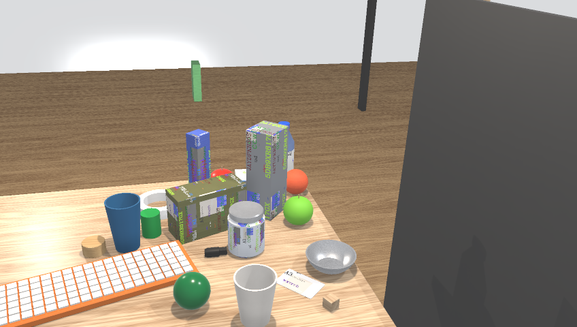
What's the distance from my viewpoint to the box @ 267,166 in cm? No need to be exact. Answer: 113
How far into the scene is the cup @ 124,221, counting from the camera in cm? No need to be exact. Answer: 100
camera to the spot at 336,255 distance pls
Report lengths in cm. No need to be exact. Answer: 105
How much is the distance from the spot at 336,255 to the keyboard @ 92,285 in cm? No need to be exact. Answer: 48
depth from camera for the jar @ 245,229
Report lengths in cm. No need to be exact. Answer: 100
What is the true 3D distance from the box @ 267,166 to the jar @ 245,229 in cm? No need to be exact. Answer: 18
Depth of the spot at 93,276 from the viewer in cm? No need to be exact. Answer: 94
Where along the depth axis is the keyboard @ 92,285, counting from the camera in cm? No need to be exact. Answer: 92
